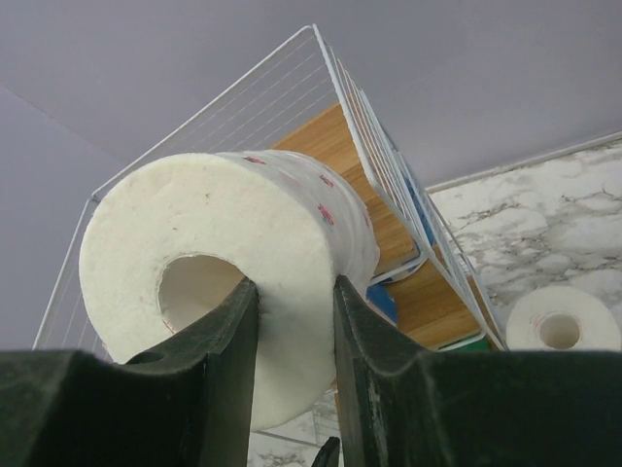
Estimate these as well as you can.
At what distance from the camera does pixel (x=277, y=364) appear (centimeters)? 14.1 centimeters.
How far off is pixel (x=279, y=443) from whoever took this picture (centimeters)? 68.1 centimeters.
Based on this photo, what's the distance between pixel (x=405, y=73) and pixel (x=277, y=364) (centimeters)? 53.5 centimeters.
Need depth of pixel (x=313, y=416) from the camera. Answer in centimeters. 66.0 centimeters.
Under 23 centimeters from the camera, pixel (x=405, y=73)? No.
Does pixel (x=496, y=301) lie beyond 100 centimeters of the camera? No.
